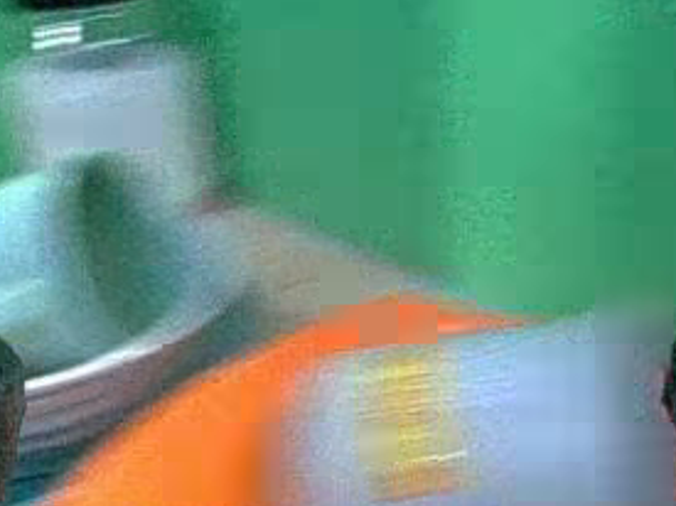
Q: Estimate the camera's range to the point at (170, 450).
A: 0.257 meters.
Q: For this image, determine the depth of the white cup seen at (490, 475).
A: 0.200 meters.
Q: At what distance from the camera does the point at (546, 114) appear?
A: 0.367 meters.
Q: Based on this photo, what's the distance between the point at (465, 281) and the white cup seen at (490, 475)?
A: 0.230 meters.
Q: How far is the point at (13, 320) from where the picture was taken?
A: 0.287 meters.
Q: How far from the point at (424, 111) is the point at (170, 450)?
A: 0.212 meters.
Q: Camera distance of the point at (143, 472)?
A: 0.248 meters.
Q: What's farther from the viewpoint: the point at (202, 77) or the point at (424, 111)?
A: The point at (202, 77).
